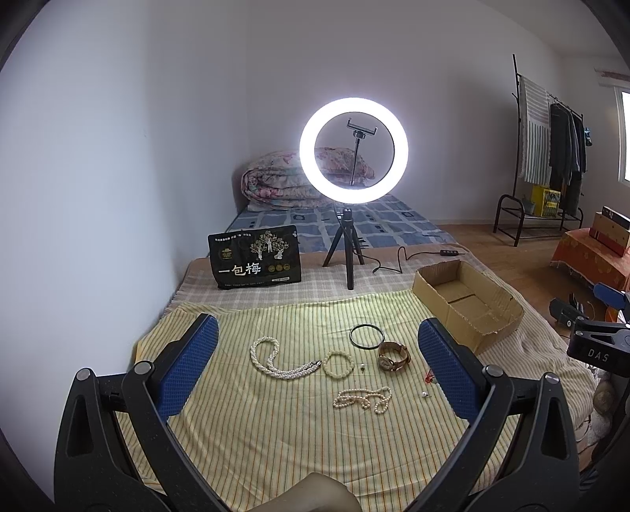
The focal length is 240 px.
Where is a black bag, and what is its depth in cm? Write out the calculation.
Pixel: (255, 263)
Edges: (210, 263), (299, 253)
Size in pixels = √((299 - 210)² + (263 - 253)²) = 90 px
Physical size ≈ 23.6 cm
Distance = focal length × physical size / size in pixels = 240 × 23.6 / 90 = 62.9 cm
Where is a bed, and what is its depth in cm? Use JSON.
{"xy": [275, 441], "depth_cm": 25.9}
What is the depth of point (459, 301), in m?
0.514
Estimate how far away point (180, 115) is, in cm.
60.0
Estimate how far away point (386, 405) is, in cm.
30.5
